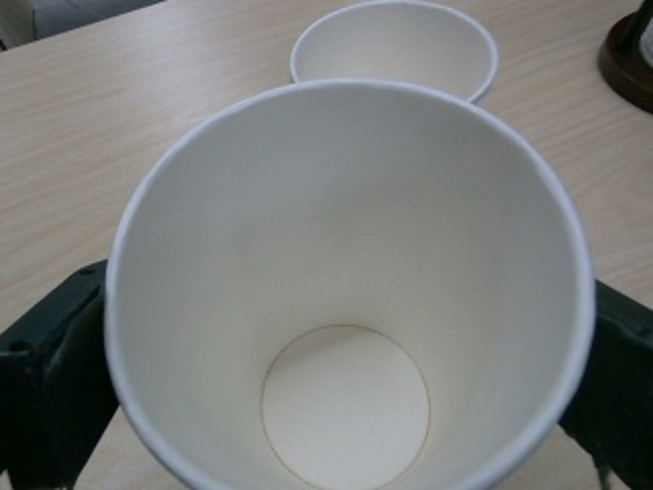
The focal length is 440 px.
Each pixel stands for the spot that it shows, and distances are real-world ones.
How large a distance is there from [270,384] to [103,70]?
0.282 m

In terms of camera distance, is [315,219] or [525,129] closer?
[315,219]

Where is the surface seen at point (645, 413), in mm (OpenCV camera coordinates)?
(43, 23, 64)

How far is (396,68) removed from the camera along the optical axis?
0.635 feet

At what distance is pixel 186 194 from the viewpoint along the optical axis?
87 millimetres

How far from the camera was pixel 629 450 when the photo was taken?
6.6 centimetres

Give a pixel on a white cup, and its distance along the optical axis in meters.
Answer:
(394,47), 0.190 meters

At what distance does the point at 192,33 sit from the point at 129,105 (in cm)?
9.1

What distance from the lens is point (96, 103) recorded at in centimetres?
29.8

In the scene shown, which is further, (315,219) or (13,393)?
(315,219)

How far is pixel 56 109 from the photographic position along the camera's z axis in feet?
0.971

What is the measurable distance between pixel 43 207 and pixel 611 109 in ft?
1.104

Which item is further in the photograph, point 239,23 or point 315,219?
point 239,23

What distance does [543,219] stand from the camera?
0.250 ft

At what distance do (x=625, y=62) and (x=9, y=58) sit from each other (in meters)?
0.437

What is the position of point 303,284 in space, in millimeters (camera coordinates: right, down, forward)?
(-8, 13, 145)

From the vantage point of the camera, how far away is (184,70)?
1.035 feet

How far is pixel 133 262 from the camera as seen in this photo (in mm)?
76
